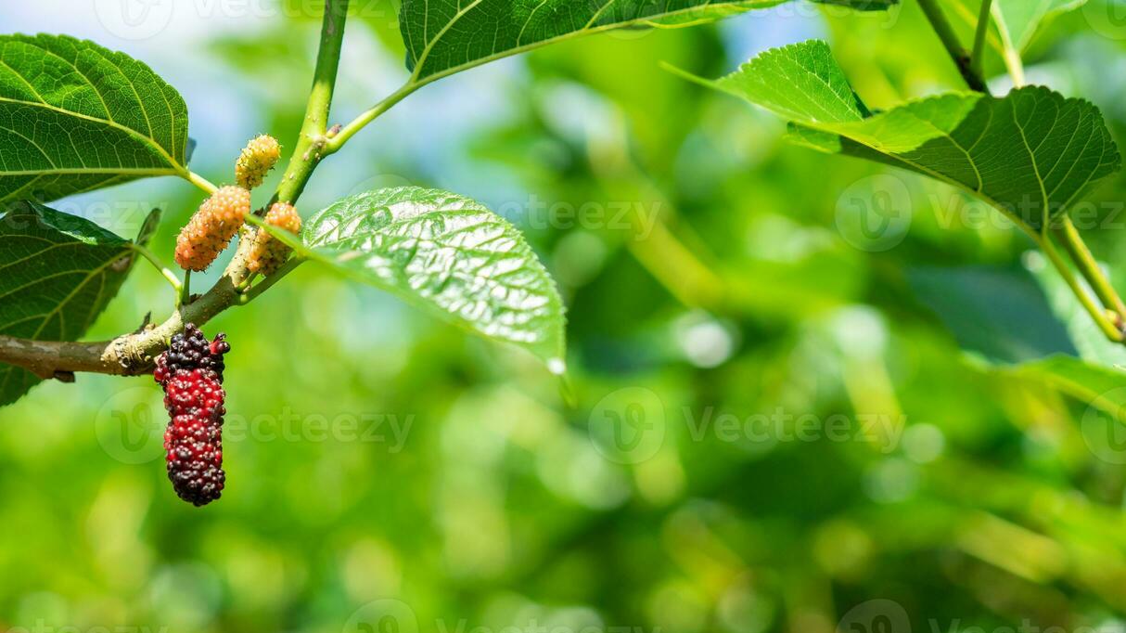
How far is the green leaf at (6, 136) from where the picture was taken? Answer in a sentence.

The green leaf at (6, 136) is at a depth of 27.9 centimetres.

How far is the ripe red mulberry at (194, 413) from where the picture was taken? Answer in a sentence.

The ripe red mulberry at (194, 413) is at a depth of 26.2 centimetres.

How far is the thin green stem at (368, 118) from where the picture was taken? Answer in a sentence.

The thin green stem at (368, 118) is at a depth of 28.8 centimetres.

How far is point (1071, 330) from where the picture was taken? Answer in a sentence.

Point (1071, 330) is at a depth of 37.5 centimetres.

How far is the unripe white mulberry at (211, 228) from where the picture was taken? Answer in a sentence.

The unripe white mulberry at (211, 228) is at a depth of 27.2 centimetres.

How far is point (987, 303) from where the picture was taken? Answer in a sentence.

Point (987, 303) is at a depth of 38.9 centimetres.

